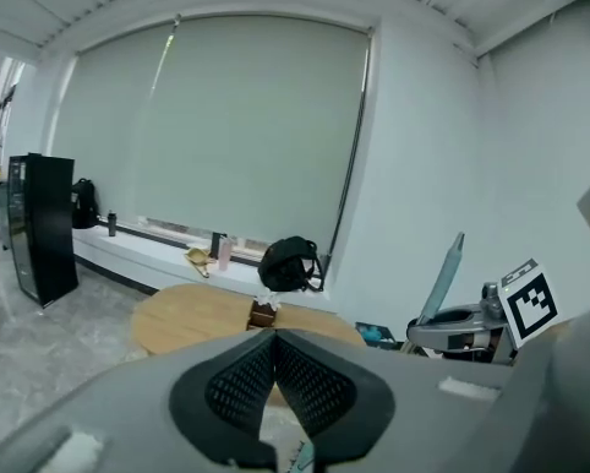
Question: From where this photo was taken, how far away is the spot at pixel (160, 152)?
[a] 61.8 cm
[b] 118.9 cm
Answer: [b]

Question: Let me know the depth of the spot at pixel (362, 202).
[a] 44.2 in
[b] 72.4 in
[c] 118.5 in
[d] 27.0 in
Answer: [a]

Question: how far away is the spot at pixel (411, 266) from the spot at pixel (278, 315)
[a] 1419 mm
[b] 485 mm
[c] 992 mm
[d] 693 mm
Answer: [c]

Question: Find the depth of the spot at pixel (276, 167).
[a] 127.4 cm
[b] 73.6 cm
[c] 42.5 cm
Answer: [a]

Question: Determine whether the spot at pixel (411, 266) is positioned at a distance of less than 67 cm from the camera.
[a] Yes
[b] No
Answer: [b]

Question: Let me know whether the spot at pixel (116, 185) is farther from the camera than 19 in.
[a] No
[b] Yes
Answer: [b]

